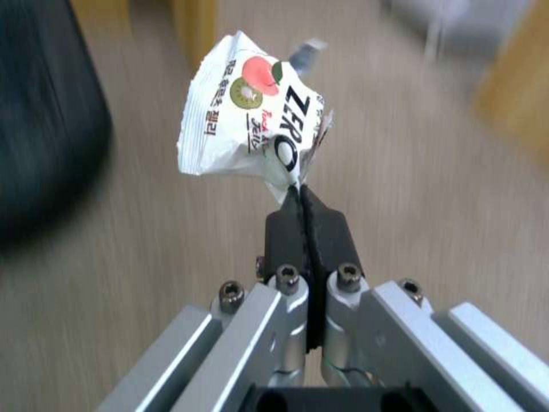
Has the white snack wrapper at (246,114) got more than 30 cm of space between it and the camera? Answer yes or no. No.
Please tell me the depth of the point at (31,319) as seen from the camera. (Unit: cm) 26.1 cm.
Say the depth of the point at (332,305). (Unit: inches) 3.6 in.
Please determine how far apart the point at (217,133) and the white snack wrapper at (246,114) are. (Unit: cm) 1.7 cm.
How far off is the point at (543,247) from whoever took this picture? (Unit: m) 0.509 m.
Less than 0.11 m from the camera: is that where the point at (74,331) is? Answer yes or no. No.
